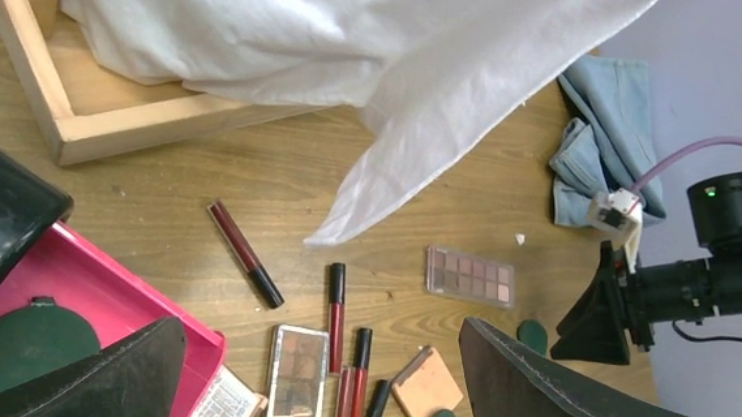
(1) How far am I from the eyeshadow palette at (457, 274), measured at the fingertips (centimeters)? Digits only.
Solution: 43.6
